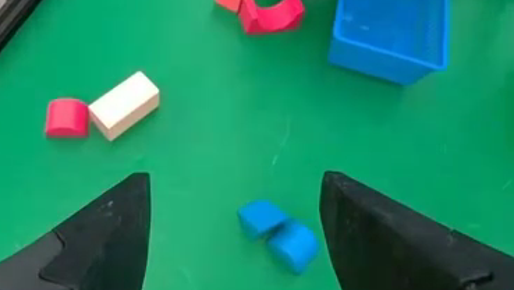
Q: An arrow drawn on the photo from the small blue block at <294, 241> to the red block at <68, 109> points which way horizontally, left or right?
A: Left.
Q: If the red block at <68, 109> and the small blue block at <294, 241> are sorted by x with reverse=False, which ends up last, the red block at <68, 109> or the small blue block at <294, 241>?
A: The small blue block.
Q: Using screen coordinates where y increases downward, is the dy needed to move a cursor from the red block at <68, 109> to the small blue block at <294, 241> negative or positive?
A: Positive.
